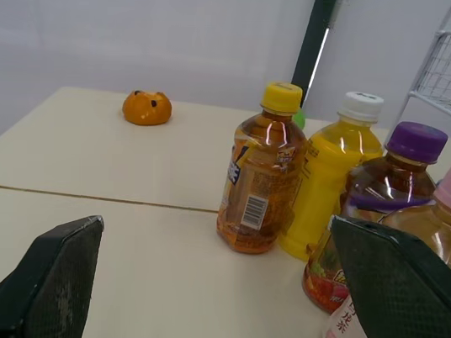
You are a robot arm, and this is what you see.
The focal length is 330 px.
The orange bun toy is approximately 56 mm in width.
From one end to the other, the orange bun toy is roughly 81 mm.
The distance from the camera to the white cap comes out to 251 mm.
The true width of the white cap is 28 mm.
